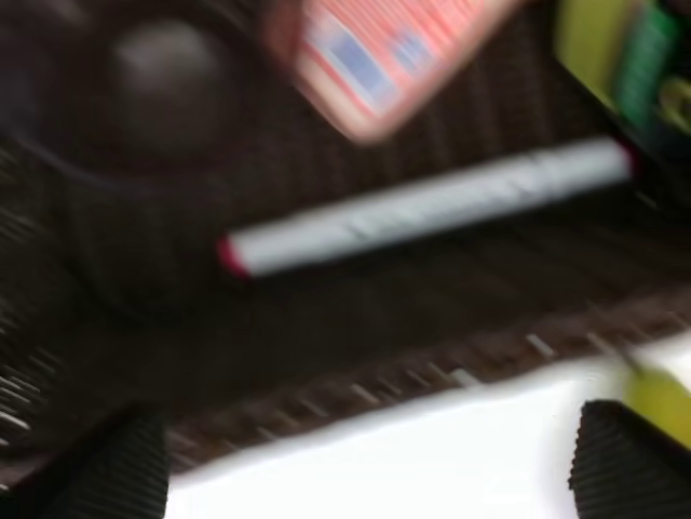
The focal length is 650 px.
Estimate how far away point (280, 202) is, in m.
0.247
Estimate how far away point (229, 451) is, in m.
0.171
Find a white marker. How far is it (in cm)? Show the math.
Pixel: (432, 209)
Endpoints: (221, 259), (629, 156)
Size in pixels = √((629 - 221)² + (259 - 156)²) = 421 px
Physical size ≈ 16.3 cm
Distance = focal length × physical size / size in pixels = 650 × 16.3 / 421 = 25.2 cm
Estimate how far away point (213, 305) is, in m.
0.244
